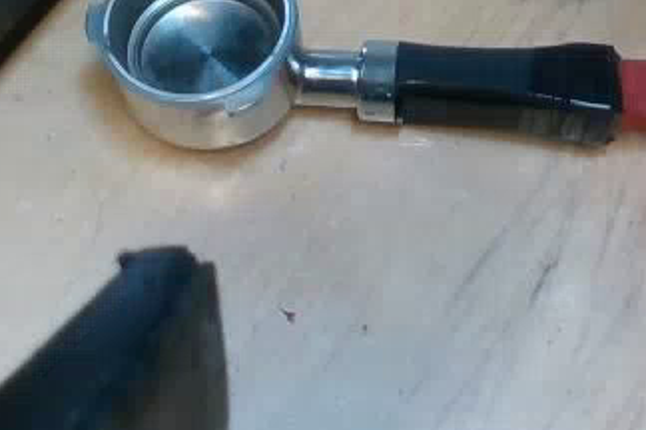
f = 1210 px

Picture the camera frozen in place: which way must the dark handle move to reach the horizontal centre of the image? left
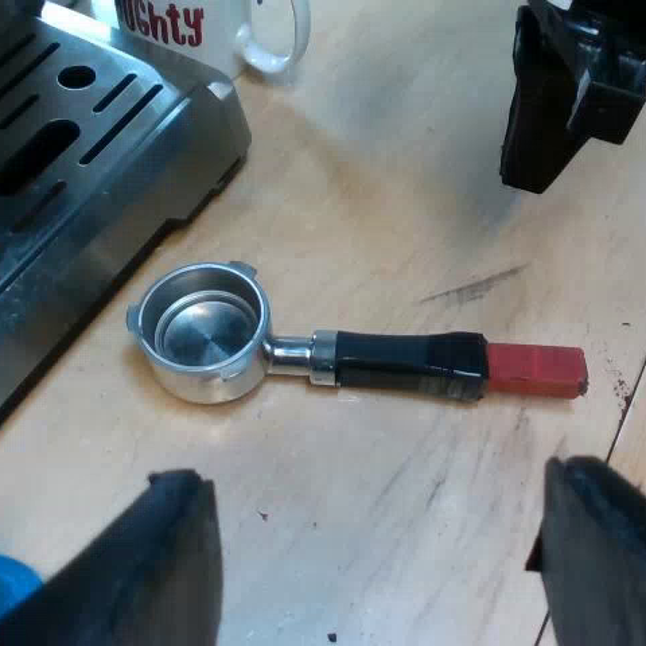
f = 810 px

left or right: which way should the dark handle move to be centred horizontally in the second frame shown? left
